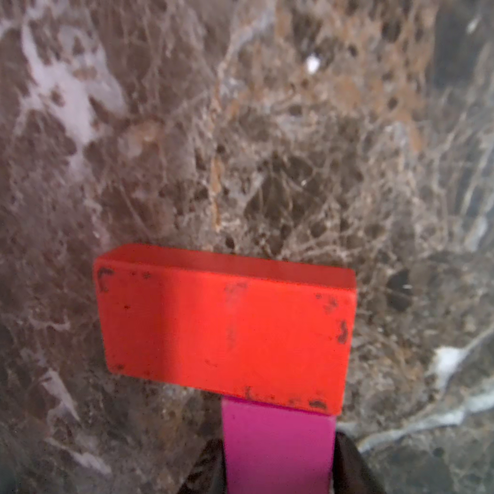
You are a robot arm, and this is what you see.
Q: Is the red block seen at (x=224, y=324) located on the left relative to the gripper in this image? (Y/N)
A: Y
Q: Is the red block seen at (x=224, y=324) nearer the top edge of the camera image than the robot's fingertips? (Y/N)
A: Y
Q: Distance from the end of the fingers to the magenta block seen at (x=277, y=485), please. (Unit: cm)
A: 1 cm
